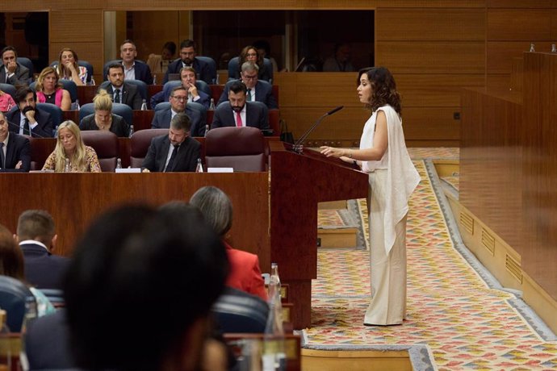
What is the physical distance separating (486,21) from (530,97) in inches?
478

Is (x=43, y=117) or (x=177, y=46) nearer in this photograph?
(x=43, y=117)

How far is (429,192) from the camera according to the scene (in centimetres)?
1933

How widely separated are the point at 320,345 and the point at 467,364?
2.75 ft

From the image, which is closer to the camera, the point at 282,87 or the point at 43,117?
the point at 43,117

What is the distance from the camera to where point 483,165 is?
631 inches

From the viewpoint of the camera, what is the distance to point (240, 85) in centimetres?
1798

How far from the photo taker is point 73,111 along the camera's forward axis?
59.2ft

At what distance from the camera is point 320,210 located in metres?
19.3

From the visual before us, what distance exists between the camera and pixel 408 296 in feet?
44.5

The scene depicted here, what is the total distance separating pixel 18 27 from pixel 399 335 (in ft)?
47.5

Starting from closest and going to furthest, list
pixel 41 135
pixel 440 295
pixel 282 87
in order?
pixel 440 295, pixel 41 135, pixel 282 87

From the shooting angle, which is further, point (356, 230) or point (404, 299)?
point (356, 230)

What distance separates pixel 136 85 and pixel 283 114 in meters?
4.51

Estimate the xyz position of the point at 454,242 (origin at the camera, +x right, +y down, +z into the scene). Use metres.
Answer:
(1.49, 0.48, 17.19)

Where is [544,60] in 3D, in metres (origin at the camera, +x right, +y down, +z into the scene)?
(1.51, -0.71, 11.55)

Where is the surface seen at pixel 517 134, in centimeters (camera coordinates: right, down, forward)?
(160, -34, 1370)

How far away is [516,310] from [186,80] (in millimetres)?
8196

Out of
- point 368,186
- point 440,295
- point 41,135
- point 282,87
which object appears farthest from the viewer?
point 282,87

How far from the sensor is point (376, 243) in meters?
11.5

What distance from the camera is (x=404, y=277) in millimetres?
11680

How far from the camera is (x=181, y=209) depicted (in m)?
2.78

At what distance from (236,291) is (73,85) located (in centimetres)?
1493
